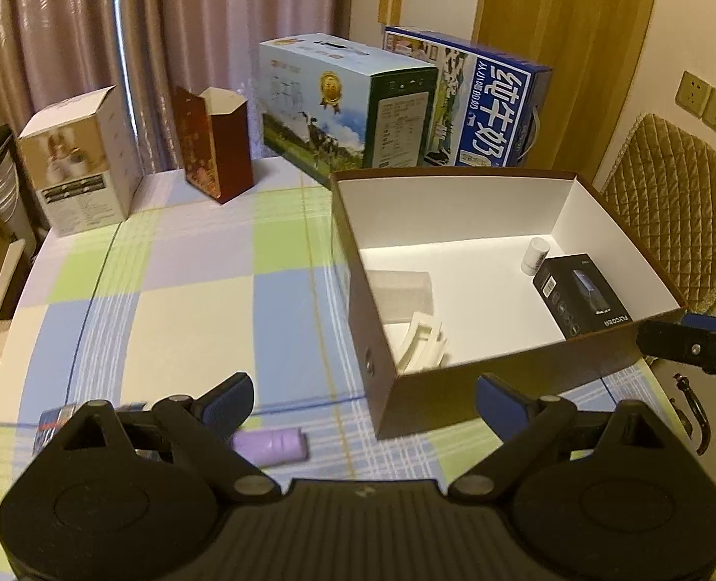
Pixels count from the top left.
**Question:** Tell me how far into the scene the point at (245, 138) sits, measured from the camera. Reply in plain English.
**Answer:** The estimated depth of the point at (245, 138) from the camera is 49.0 cm.

**Question:** Find the distance between the point at (85, 292) and the point at (245, 138). Reply in plain English.
**Answer:** The distance of the point at (85, 292) from the point at (245, 138) is about 30.5 cm.

**Question:** closest to cam between the point at (476, 491) and the point at (142, 114)? Reply in plain English.
**Answer:** Of the point at (476, 491) and the point at (142, 114), the lower depth value goes to the point at (476, 491).

**Question:** From the viewpoint of this shot, is the point at (375, 225) under 90 cm away? Write 1 for yes and 0 for no.
**Answer:** 1

**Question:** What's the range from the camera to the point at (85, 292)? Reply in plain English.
**Answer:** Seen from the camera, the point at (85, 292) lies at a depth of 39.3 cm.

**Question:** How far into the scene is the point at (281, 121), counting from the camera? Reply in plain English.
**Answer:** Along the camera's viewing axis, the point at (281, 121) is 56.9 cm out.

**Question:** Determine the distance from the point at (281, 121) to the point at (558, 7). Reply in plain English.
**Answer:** The real-world distance between the point at (281, 121) and the point at (558, 7) is approximately 57.6 cm.

